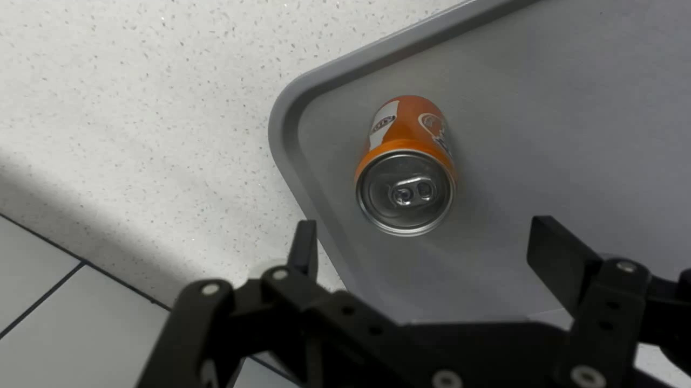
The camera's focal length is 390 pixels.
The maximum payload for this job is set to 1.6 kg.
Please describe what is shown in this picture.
An orange beverage can rests on a grey tray atop a pale speckled surface, with black gripper fingers visible at the lower edge.
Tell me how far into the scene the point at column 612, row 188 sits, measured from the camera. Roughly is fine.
Roughly 30 centimeters
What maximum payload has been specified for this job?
The maximum payload is 1.6 kg.
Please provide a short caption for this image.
Orange can on a grey tray beneath a gripper
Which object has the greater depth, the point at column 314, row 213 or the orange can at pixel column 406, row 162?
The point at column 314, row 213
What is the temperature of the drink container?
The photo cannot show its temperature.
